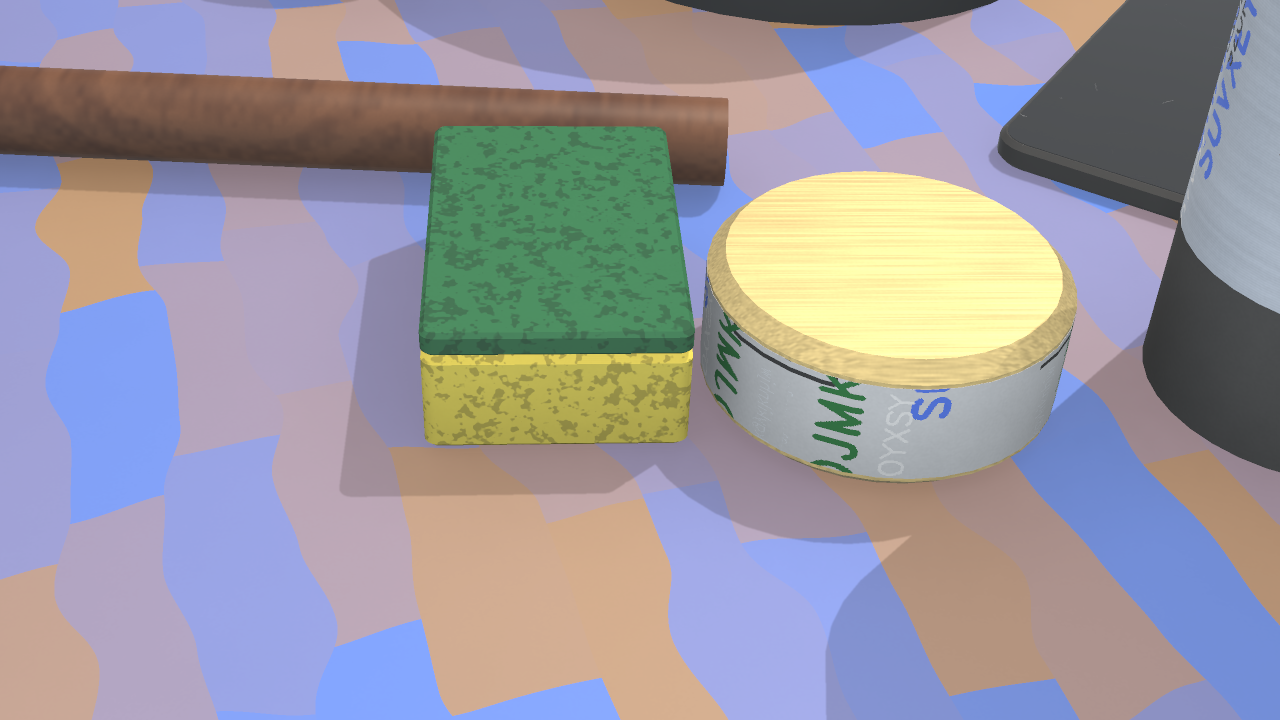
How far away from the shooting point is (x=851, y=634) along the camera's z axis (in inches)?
12.68

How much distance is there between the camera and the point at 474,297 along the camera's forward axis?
1.161 feet

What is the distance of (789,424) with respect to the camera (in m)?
0.353

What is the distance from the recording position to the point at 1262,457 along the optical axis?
1.204 feet

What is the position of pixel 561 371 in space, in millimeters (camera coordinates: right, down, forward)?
(-17, 3, 350)

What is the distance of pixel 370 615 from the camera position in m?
0.321

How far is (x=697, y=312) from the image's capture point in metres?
0.408

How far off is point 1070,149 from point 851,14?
0.356ft

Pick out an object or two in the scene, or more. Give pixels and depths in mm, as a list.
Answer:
- sponge [554, 289]: 358 mm

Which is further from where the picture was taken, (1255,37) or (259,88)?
(259,88)

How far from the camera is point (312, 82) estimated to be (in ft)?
1.460

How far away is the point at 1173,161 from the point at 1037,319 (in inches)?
5.46

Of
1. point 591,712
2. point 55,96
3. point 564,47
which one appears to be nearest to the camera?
point 591,712

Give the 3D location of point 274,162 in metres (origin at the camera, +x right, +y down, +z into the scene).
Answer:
(-0.102, -0.055, 0.448)

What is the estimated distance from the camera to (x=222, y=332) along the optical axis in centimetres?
39.4

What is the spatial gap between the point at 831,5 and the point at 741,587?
27.0 cm

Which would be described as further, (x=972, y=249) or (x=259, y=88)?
(x=259, y=88)

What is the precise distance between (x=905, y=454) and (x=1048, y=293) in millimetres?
50
